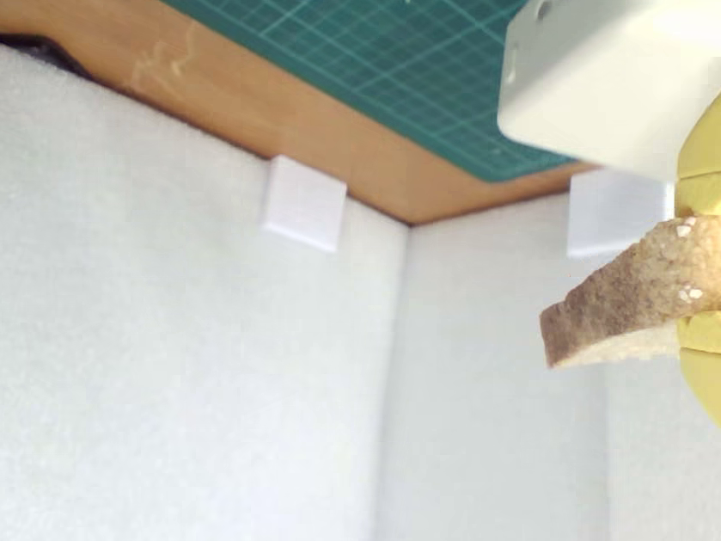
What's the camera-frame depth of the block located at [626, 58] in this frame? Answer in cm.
~26.0 centimeters
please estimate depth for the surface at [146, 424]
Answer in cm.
~44.1 centimeters
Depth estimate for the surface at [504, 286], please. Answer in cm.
~53.2 centimeters
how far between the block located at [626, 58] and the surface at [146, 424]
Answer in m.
~0.366 meters
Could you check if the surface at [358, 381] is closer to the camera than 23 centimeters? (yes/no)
no
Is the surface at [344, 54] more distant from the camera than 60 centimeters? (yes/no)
no
